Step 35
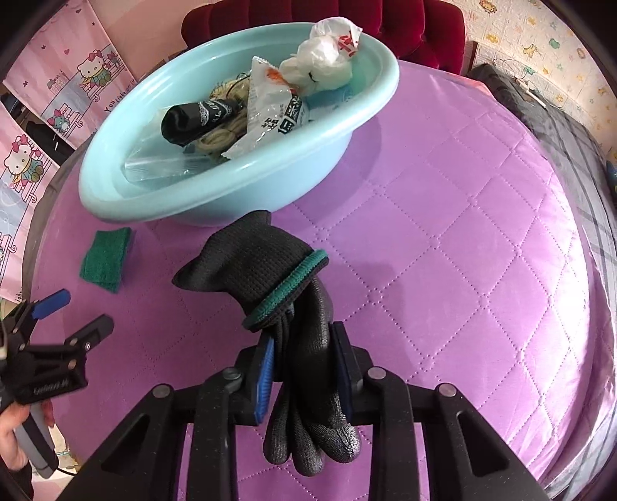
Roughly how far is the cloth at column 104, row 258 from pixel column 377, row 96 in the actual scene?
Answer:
About 28 centimeters
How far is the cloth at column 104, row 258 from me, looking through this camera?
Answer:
About 19 centimeters
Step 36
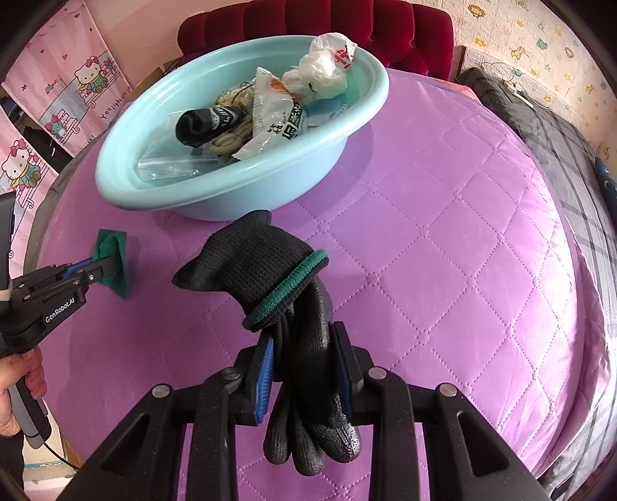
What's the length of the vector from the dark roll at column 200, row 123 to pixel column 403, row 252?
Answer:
About 19 centimeters
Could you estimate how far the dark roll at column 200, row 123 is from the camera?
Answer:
About 15 centimeters
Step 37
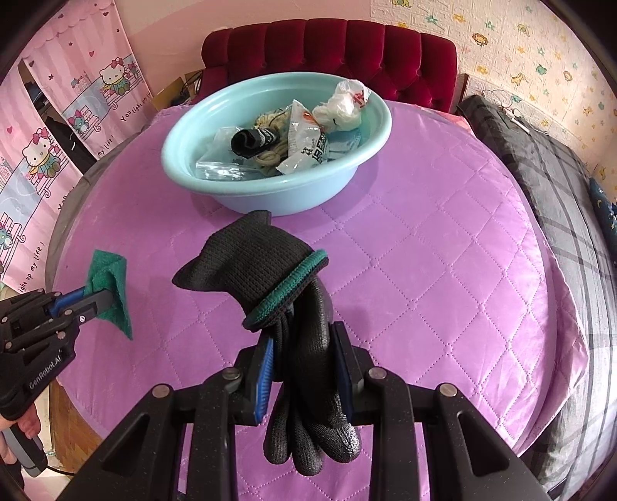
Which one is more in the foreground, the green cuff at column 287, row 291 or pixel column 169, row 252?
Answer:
The green cuff at column 287, row 291
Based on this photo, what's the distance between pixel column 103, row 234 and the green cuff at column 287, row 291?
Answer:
About 39 centimeters
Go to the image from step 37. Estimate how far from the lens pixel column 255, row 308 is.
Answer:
About 10 centimeters
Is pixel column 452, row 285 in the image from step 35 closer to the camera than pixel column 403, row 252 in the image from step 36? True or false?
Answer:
True
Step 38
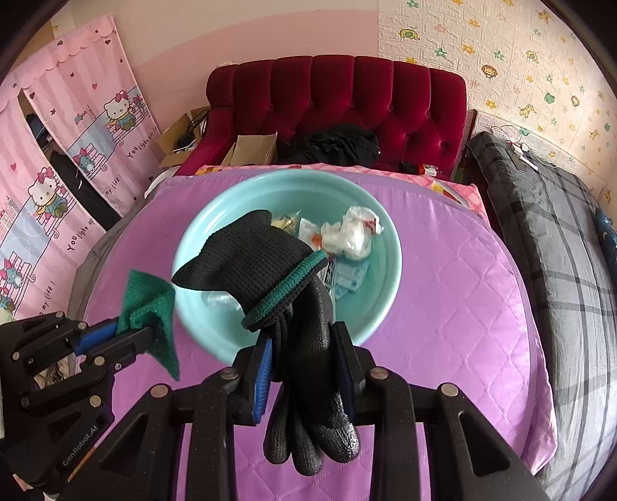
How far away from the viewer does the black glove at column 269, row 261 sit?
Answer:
About 11 centimeters
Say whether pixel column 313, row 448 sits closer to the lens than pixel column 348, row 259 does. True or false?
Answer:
True
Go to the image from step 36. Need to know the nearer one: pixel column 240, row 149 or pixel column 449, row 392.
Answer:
Pixel column 449, row 392
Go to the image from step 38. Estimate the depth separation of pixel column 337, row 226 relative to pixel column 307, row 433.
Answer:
About 19 centimeters
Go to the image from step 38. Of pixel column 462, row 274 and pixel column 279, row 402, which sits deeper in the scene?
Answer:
Pixel column 462, row 274
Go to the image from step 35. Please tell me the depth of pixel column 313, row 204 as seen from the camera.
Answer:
About 18 centimeters
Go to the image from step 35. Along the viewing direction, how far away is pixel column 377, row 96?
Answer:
About 9 centimeters
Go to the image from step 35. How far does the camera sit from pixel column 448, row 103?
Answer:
About 20 centimeters
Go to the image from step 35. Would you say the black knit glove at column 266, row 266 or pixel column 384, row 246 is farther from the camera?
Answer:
Pixel column 384, row 246
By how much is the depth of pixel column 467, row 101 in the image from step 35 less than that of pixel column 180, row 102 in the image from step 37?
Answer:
72 centimeters
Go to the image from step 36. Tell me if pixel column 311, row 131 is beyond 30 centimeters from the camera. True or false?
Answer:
False
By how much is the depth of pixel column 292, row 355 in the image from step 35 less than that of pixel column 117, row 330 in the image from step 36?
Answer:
8 centimeters
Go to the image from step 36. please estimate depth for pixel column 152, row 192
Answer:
About 11 centimeters
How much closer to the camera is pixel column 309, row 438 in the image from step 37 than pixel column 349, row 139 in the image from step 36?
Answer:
13 centimeters
